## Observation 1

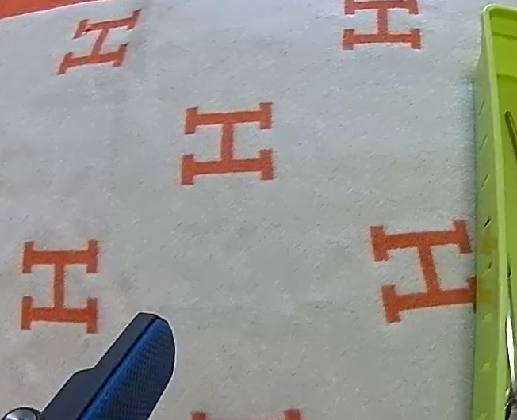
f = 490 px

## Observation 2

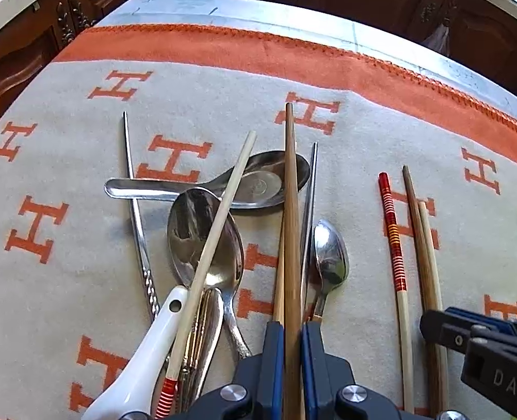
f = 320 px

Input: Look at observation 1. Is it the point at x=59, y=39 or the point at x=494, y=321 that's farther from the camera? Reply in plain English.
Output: It would be the point at x=59, y=39.
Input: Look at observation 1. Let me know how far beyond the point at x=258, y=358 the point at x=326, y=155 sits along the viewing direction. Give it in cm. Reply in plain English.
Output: 3.3 cm more distance.
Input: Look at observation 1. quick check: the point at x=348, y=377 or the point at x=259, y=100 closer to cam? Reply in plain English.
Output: The point at x=348, y=377 is in front.
